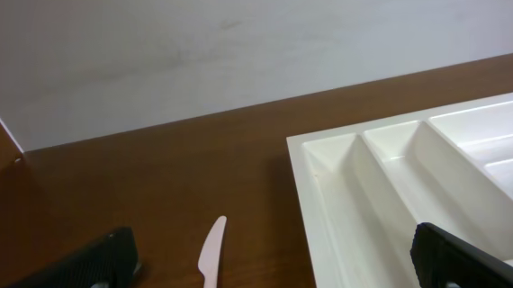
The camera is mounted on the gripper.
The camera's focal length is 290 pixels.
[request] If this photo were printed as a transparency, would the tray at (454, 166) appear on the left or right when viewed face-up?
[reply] Right.
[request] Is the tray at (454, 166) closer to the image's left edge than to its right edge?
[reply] No.
